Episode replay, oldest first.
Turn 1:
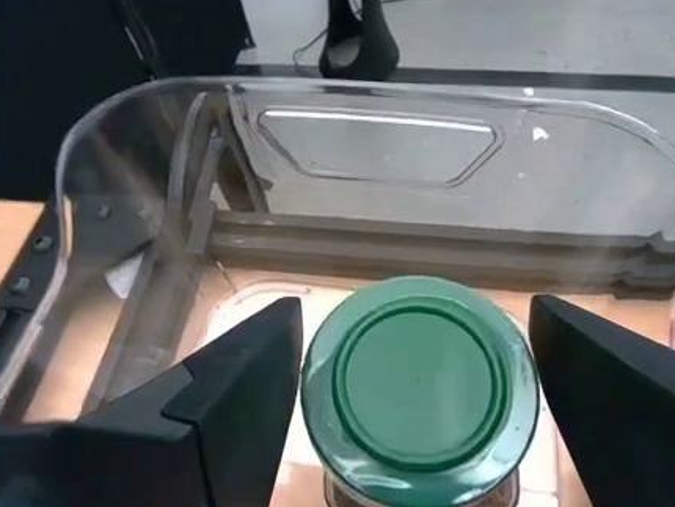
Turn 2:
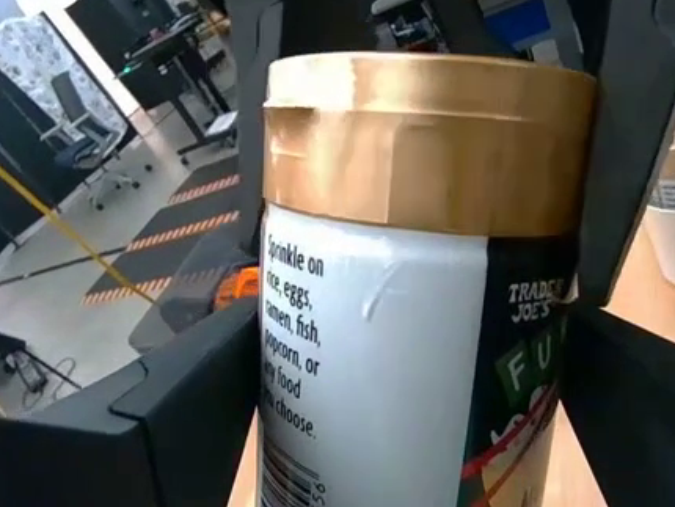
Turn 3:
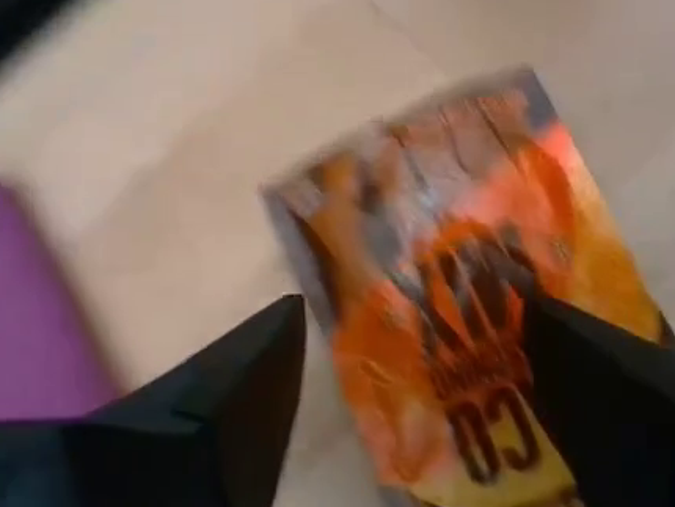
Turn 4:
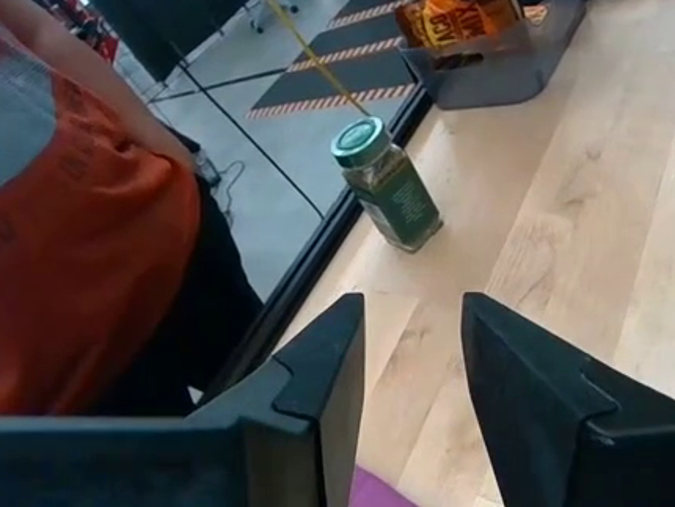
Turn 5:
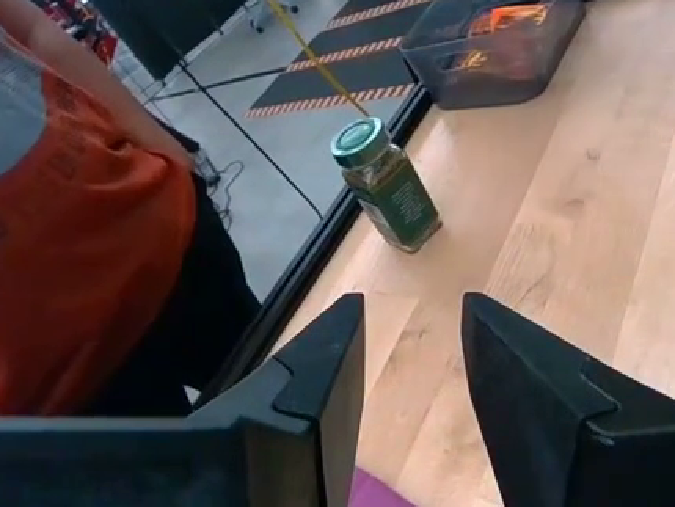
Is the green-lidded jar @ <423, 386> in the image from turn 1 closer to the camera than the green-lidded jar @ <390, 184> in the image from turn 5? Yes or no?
Yes.

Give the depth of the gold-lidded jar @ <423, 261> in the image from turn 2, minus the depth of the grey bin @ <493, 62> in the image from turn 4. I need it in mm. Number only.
-407

